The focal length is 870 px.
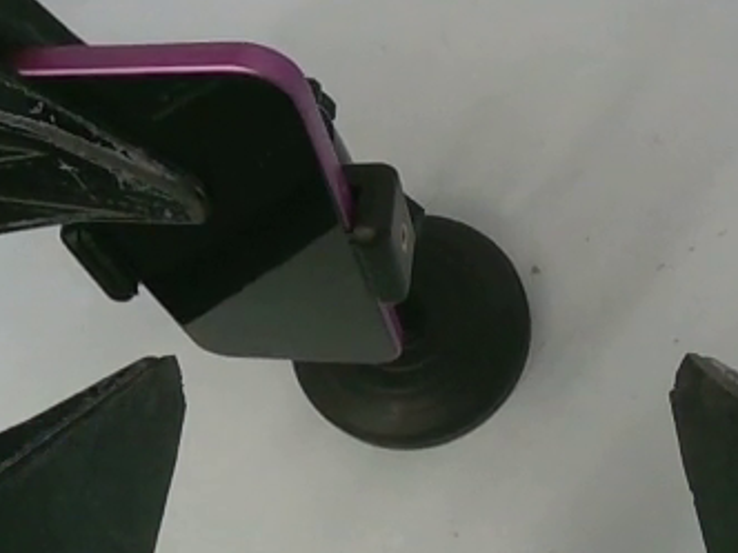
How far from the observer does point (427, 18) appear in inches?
19.00

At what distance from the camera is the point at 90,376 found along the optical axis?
1.516 feet

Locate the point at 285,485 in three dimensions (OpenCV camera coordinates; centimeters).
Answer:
(-3.8, 9.7, 40.6)

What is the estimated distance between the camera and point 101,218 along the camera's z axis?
0.209m

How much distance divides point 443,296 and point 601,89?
0.455 ft

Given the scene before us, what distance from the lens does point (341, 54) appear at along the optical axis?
492 millimetres

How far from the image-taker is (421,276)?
40.3cm

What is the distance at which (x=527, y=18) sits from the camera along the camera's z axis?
46.3 cm

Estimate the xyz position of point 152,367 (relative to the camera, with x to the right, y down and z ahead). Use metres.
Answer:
(-0.034, 0.014, 0.141)

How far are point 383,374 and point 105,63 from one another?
0.780 ft

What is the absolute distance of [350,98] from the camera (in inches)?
18.82

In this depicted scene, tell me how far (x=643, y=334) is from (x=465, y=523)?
4.49 inches

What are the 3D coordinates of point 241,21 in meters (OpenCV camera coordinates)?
(-0.075, -0.152, 0.524)

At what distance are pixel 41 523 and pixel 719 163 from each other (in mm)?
369

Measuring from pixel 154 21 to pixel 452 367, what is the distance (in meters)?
0.306

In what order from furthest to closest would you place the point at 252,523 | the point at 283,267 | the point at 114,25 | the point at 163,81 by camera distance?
the point at 114,25
the point at 252,523
the point at 283,267
the point at 163,81

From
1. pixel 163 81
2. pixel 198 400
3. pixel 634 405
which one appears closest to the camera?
pixel 163 81

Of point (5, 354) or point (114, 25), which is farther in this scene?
point (114, 25)

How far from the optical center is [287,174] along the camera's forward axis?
7.86 inches

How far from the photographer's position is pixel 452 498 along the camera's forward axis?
1.244 ft

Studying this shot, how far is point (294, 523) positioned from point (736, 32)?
320 mm

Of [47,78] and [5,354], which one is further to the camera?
[5,354]

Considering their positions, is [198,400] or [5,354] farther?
[5,354]
